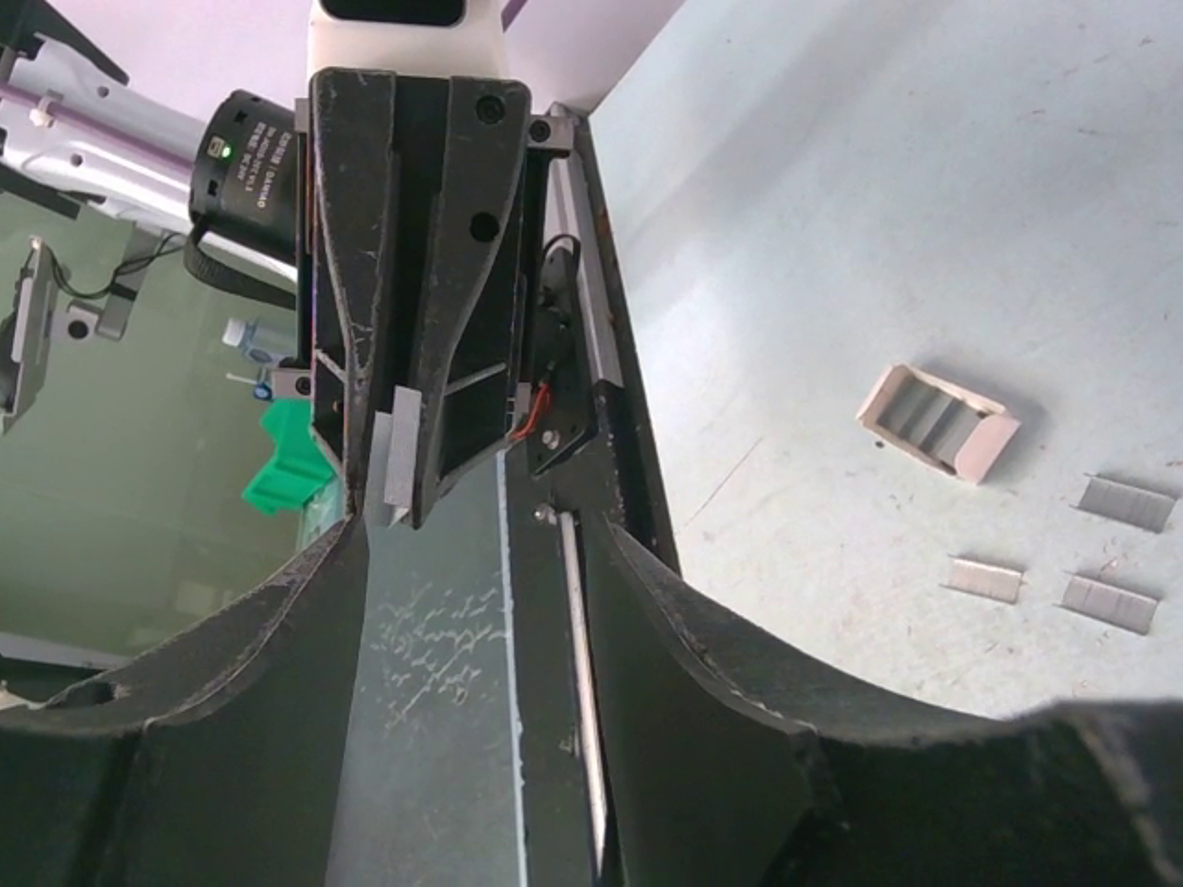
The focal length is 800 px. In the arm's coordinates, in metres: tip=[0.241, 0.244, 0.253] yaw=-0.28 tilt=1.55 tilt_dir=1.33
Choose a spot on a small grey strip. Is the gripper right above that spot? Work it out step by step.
Small grey strip: at (1111, 605)
Spot straight below the gripper: (1083, 743)
Error right in the picture ~ 0.026 m
Error up in the picture ~ 0.040 m
Picture right, in the arm's axes = (cos(yaw), sin(yaw)) = (cos(-0.28), sin(-0.28)) = (0.961, -0.276)
Picture up, in the arm's axes = (-sin(yaw), cos(yaw)) = (0.276, 0.961)
Move = error right * picture right + error up * picture up = 0.026 * (0.961, -0.276) + 0.040 * (0.276, 0.961) = (0.036, 0.031) m
New position = tip + move = (0.241, 0.244) + (0.036, 0.031) = (0.277, 0.275) m
Length of the move = sqrt(0.036**2 + 0.031**2) = 0.048 m
Lined up (within 0.02 m)? 0.048 >= 0.02, so no
